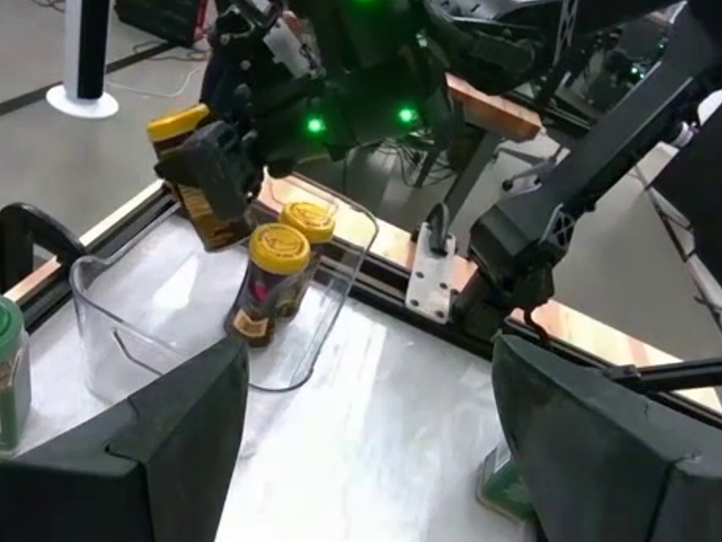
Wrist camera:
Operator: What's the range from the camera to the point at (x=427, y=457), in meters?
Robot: about 0.435 meters
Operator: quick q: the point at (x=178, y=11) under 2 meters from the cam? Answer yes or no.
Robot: no
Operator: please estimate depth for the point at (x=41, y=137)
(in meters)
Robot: about 1.966 meters
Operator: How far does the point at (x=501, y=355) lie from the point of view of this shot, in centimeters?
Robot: about 10.3 centimeters
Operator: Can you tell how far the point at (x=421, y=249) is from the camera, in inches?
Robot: about 25.5 inches
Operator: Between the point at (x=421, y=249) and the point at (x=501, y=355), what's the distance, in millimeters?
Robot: about 548 millimeters
